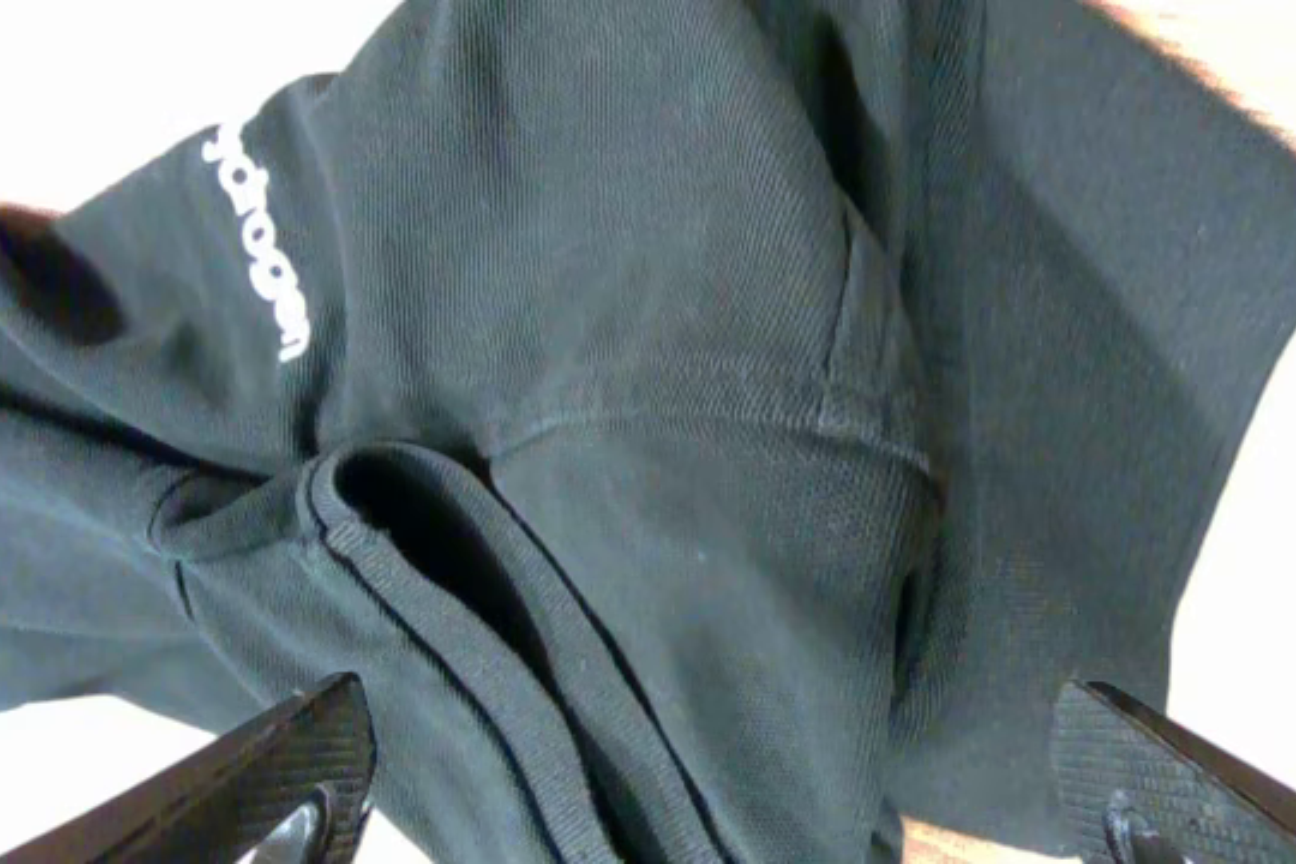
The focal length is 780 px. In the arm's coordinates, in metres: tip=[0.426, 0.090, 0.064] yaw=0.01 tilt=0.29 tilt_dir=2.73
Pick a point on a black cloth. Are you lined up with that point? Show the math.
Black cloth: at (706, 457)
Where the gripper would land: (795, 560)
Error right in the image ≈ -0.017 m
Error up in the image ≈ 0.016 m
Image right, in the arm's axes = (cos(yaw), sin(yaw)) = (cos(0.01), sin(0.01)) = (1.000, 0.010)
Image up, in the arm's axes = (-sin(yaw), cos(yaw)) = (-0.010, 1.000)
Move = error right × image right + error up × image up = -0.017 × (1.000, 0.010) + 0.016 × (-0.010, 1.000) = (-0.017, 0.016) m
Target = tip + move = (0.426, 0.090) + (-0.017, 0.016) = (0.409, 0.106) m
Length of the move = √((-0.017)² + 0.016²) = 0.023 m
Lined up (within 0.02 m)? 0.023 ≥ 0.02, so no
